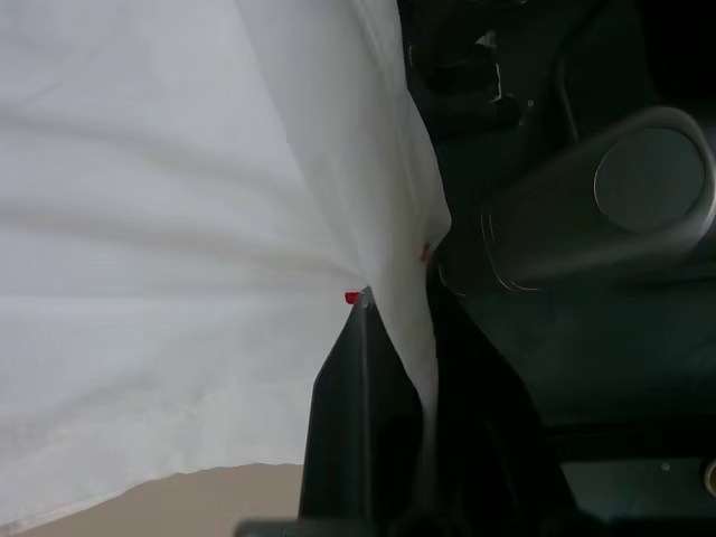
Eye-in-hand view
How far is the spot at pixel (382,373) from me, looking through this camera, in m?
It's 0.064 metres away.

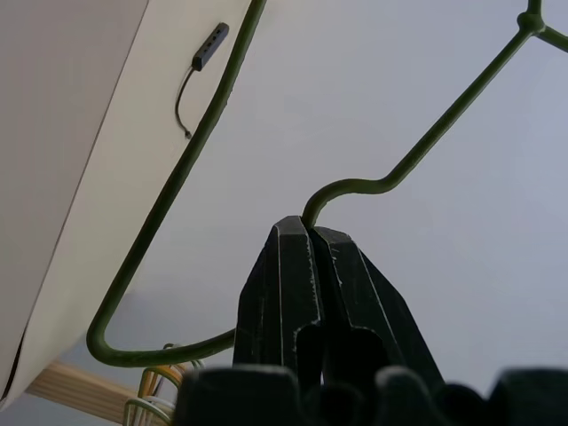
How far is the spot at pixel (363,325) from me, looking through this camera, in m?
It's 0.060 metres away.

